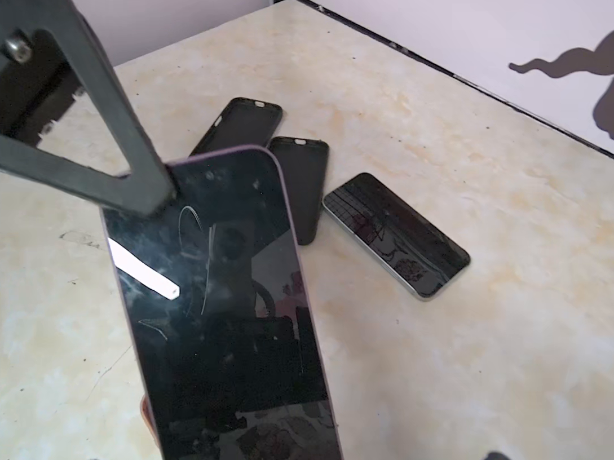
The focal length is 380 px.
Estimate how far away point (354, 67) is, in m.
0.57
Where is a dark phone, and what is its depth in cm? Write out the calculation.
Position in the image: (396, 236)
Opposite edges: (342, 184), (450, 282)
Span in the image = sqrt((450 - 342)^2 + (282 - 184)^2) = 146 px
True span: about 14.5 cm
Distance = focal length * true span / span in the image = 380 * 14.5 / 146 = 37.7 cm
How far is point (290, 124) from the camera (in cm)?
49.0
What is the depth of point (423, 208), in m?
0.40
